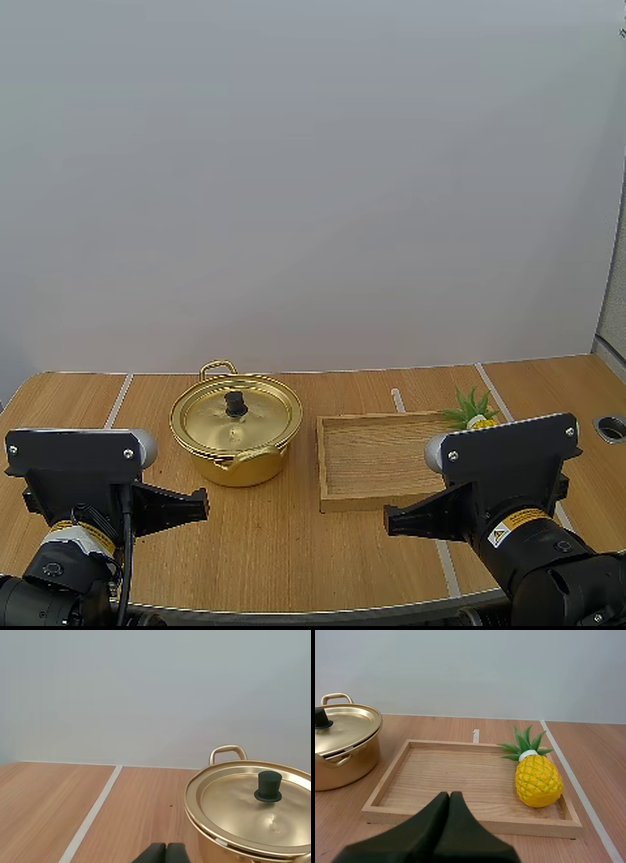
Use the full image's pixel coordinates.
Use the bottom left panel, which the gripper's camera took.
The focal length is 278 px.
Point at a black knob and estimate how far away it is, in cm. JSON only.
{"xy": [268, 785], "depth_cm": 27.1}
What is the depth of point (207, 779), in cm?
32.1
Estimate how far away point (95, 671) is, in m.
0.419
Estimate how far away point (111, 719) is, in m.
0.458
